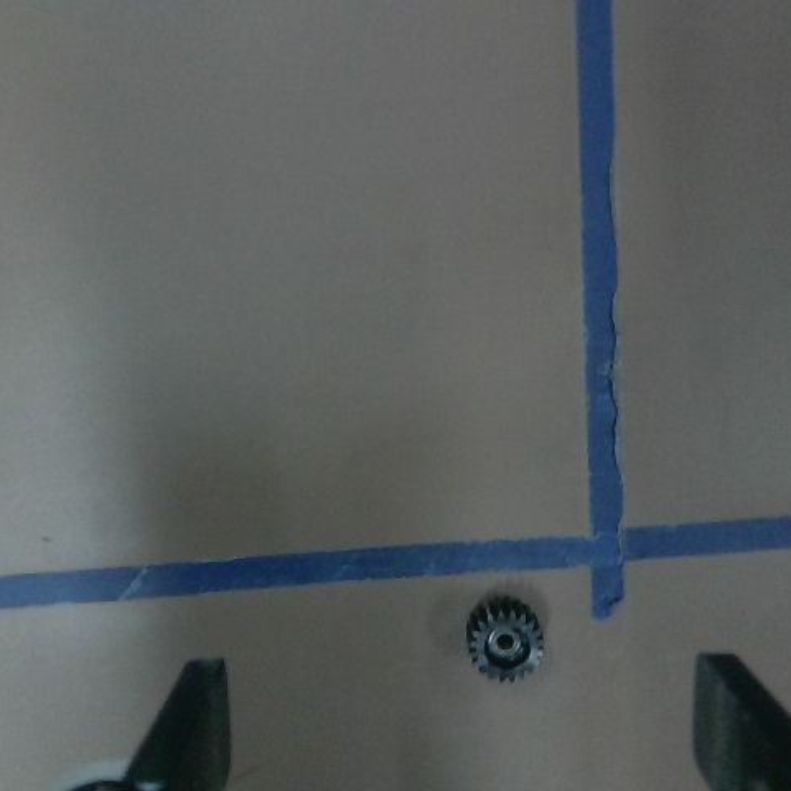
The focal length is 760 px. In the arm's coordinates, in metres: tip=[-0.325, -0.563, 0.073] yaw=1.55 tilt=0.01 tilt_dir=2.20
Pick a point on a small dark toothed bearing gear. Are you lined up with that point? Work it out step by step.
Small dark toothed bearing gear: at (503, 633)
Spot straight below the gripper: (437, 568)
Error right in the picture: about 0.019 m
Error up in the picture: about -0.019 m
Picture right, in the arm's axes = (cos(yaw), sin(yaw)) = (cos(1.55), sin(1.55)) = (0.021, 1.000)
Picture up, in the arm's axes = (-sin(yaw), cos(yaw)) = (-1.000, 0.021)
Move = error right * picture right + error up * picture up = 0.019 * (0.021, 1.000) + (-0.019) * (-1.000, 0.021) = (0.019, 0.019) m
New position = tip + move = (-0.325, -0.563) + (0.019, 0.019) = (-0.306, -0.544) m
Distance to move = sqrt(0.019^2 + 0.019^2) = 0.027 m
Lined up (within 0.02 m)? 0.027 >= 0.02, so no
